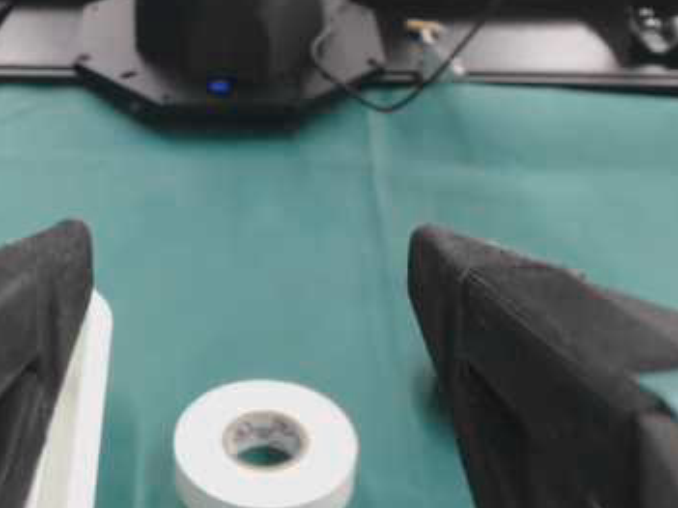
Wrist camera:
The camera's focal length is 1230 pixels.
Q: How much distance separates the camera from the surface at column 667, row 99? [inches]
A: 34 inches
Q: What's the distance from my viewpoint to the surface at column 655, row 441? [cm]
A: 10 centimeters
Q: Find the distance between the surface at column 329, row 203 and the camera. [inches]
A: 28 inches
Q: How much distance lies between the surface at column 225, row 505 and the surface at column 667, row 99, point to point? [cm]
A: 51 centimeters
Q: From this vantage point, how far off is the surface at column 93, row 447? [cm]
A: 48 centimeters
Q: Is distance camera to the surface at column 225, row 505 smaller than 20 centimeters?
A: No
